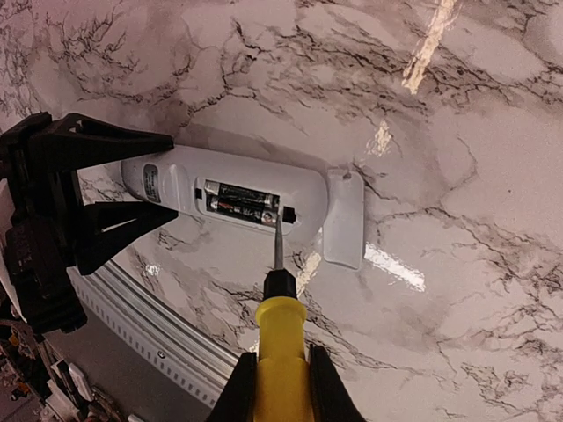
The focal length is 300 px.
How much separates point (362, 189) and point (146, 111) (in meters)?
0.167

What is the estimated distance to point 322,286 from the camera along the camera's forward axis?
0.645ft

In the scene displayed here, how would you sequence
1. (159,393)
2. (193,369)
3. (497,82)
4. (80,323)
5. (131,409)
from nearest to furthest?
(80,323)
(497,82)
(193,369)
(159,393)
(131,409)

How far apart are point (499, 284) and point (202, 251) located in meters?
0.211

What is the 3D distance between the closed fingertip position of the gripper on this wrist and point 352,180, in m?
0.105

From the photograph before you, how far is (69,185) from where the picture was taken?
174 millimetres

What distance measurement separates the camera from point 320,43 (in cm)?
14.9

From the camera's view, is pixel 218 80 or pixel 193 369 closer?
pixel 218 80

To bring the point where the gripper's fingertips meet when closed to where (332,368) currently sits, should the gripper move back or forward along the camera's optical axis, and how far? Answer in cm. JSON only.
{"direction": "back", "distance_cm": 1.8}

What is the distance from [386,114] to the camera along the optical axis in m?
0.148

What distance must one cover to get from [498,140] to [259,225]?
0.143 m

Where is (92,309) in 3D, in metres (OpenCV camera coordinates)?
(-0.254, 0.141, 0.356)

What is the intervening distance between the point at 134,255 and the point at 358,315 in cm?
21.0

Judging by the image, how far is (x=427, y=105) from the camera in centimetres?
13.8

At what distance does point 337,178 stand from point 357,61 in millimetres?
65

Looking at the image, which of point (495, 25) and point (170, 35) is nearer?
point (495, 25)

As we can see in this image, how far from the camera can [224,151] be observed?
0.637 ft

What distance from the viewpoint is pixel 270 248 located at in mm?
204

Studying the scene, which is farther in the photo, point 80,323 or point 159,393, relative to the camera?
point 159,393

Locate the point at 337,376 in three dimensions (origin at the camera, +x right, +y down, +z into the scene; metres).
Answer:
(0.017, 0.045, 0.072)

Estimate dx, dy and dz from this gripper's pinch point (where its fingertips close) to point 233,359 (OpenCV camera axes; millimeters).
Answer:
(-41, 91, 167)

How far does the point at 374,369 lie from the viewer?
20.3 cm

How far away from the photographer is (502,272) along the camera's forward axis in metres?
0.145

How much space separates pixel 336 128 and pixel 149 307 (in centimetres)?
25.6

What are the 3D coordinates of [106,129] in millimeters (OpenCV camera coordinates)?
(-108, -51, 171)

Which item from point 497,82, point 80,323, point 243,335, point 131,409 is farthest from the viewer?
point 131,409

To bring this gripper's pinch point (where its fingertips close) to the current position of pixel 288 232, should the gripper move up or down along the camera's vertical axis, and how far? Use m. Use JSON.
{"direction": "up", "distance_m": 0.038}
